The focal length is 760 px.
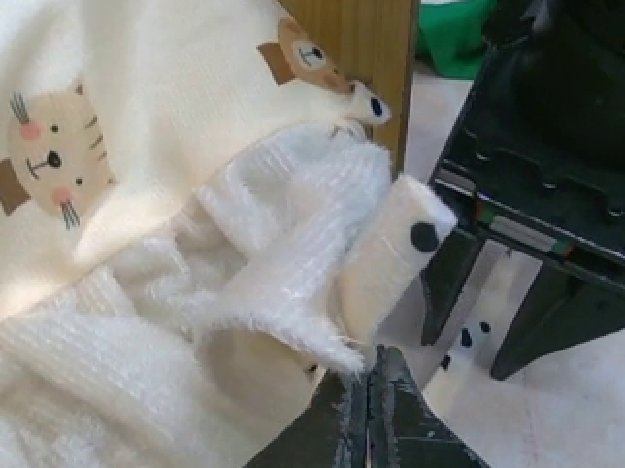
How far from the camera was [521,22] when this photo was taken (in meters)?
0.243

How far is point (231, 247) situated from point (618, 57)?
0.107 metres

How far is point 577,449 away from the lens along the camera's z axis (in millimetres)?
265

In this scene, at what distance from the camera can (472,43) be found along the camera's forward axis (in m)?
0.427

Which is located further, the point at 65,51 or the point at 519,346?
the point at 519,346

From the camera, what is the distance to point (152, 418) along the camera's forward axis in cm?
14.8

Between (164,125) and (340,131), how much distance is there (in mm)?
43

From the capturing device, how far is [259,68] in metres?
0.189

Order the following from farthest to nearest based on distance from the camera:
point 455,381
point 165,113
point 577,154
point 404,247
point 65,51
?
point 455,381, point 577,154, point 165,113, point 65,51, point 404,247

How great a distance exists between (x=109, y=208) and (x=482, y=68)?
0.405 ft

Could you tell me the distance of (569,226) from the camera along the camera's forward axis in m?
0.210

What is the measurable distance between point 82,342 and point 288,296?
4.5 cm

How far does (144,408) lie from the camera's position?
0.485 ft

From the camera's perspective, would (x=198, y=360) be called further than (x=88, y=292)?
No

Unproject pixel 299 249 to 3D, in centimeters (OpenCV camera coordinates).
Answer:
(-0.2, 0.3, 14.3)

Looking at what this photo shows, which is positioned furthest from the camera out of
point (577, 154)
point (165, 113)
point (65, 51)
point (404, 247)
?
point (577, 154)

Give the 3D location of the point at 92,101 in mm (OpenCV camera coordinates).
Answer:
(-49, -30, 176)

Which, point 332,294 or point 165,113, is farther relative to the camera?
point 165,113

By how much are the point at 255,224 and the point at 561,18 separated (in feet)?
0.323

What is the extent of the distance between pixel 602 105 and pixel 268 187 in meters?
0.093

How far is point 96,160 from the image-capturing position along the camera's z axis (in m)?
0.178

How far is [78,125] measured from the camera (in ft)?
0.569

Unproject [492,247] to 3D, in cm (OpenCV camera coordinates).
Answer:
(8.0, 0.6, 33.4)
